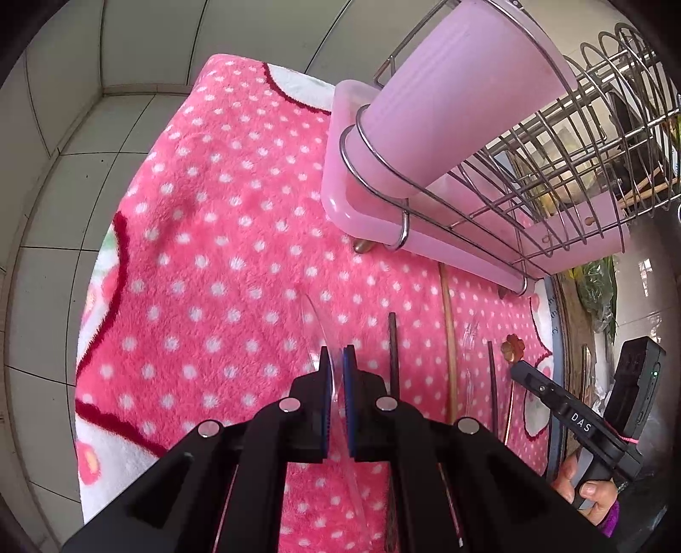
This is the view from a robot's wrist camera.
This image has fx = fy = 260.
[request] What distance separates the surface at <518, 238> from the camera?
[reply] 0.230 m
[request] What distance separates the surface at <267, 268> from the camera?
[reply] 0.141 m
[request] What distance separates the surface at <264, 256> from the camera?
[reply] 0.141 m
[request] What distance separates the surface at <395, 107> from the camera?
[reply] 0.098 m
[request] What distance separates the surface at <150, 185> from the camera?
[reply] 0.111 m
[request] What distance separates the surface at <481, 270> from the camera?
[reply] 0.194 m
